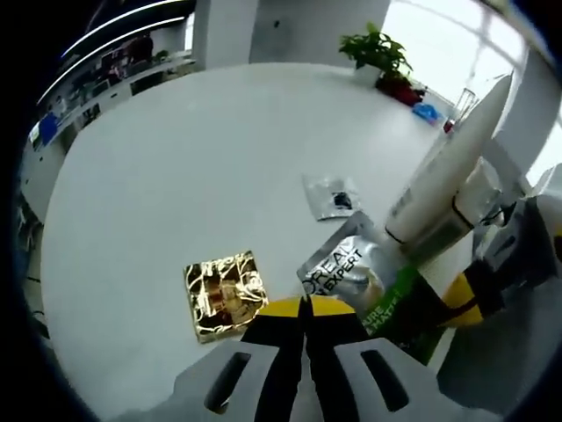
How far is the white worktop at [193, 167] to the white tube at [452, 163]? around 256 mm
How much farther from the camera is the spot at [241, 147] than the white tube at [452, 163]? around 159 mm
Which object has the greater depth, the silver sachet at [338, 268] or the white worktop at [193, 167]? the white worktop
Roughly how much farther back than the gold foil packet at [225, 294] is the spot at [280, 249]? around 31 mm
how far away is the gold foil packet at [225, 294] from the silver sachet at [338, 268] around 88 mm
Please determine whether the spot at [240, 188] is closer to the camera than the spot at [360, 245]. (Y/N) N
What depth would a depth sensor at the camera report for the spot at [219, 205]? around 174 mm
